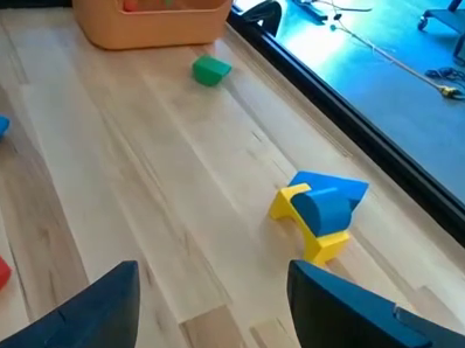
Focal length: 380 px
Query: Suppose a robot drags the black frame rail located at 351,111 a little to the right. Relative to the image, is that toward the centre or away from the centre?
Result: away from the centre
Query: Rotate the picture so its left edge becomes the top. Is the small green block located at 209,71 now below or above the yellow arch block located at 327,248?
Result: above
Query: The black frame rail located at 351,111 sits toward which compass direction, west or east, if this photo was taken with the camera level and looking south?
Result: west
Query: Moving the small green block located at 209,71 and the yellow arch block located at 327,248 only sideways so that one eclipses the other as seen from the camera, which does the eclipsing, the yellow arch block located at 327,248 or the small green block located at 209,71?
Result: the yellow arch block
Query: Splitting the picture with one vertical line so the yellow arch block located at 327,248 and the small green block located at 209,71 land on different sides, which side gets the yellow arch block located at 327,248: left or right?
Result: right
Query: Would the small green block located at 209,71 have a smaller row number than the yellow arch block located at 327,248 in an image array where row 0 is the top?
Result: yes
